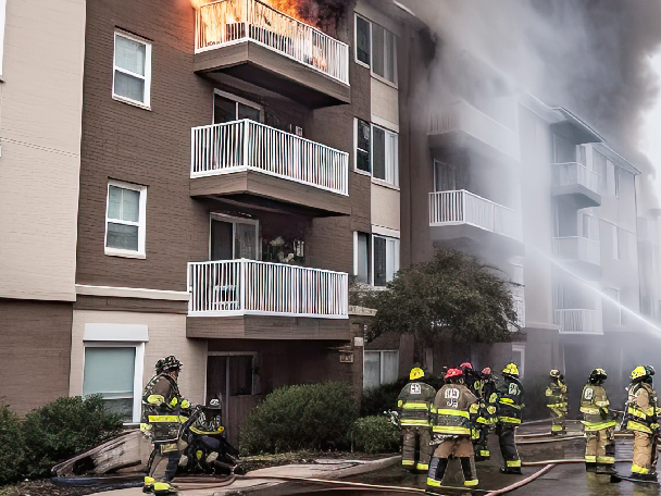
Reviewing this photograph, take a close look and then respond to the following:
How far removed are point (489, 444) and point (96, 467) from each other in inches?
385

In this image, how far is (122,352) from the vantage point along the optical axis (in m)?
15.3

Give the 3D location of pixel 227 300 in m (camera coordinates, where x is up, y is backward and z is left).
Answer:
(-0.95, -16.65, 1.85)

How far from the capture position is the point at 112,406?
15.0 m

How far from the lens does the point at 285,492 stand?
12176 mm

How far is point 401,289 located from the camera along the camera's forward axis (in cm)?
1825

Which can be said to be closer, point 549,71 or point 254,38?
point 254,38

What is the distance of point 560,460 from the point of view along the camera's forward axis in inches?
597

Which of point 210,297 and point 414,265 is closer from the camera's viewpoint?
point 210,297

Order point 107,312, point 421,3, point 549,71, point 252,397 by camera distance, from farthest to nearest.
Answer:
point 549,71 → point 421,3 → point 252,397 → point 107,312

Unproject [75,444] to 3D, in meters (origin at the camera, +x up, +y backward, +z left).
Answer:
(-2.64, -12.68, 3.43)

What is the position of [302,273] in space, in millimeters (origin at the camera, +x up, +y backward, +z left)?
(-478, -17293, 514)

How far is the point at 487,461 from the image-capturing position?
15.8 meters

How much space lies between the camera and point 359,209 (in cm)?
2138

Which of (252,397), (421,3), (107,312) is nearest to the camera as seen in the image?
(107,312)

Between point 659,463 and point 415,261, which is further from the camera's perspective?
point 415,261

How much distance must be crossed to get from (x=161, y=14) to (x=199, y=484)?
856 cm

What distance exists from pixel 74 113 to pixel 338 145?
7.67m

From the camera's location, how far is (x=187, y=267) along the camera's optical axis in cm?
1654

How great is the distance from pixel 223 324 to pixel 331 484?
471 centimetres

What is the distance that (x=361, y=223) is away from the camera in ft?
70.4

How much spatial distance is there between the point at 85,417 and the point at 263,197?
5.58m

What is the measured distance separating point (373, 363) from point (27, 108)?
1042 centimetres
